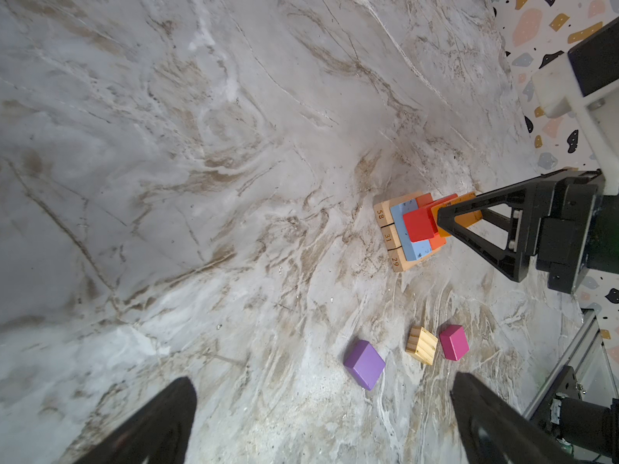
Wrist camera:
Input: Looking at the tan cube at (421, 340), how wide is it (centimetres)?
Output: 3
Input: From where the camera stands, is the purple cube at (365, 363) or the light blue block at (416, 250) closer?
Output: purple cube
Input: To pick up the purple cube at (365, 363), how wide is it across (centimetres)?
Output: 3
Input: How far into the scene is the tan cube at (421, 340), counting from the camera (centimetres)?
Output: 29
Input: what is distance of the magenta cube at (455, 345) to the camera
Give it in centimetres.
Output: 32
